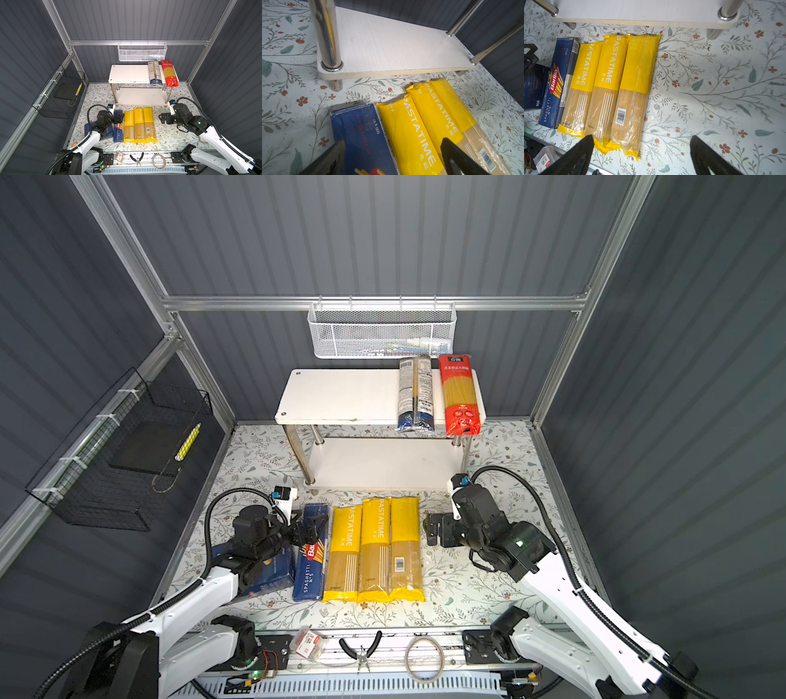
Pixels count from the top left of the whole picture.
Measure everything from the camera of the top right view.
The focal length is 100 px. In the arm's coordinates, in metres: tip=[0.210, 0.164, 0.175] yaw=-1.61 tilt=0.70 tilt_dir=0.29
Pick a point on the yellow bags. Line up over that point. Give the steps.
Yellow bags: pixel (635, 78)
Spot straight below the gripper: (657, 118)
Gap right in the picture ≈ -0.051 m
Gap up in the picture ≈ 0.095 m
Picture right, in the arm's axes = (cos(yaw), sin(yaw)) = (cos(-1.61), sin(-1.61)) = (-0.039, -0.999)
Picture up, in the arm's axes = (-sin(yaw), cos(yaw)) = (0.999, -0.039)
Move = gap right * picture right + gap up * picture up = -0.051 * (-0.039, -0.999) + 0.095 * (0.999, -0.039) = (0.097, 0.047) m
New position = tip + move = (0.210, 0.164) + (0.097, 0.047) = (0.307, 0.211) m
Distance to move = sqrt(0.097^2 + 0.047^2) = 0.108 m
Lined up already (within 0.02 m)? 0.108 >= 0.02, so no
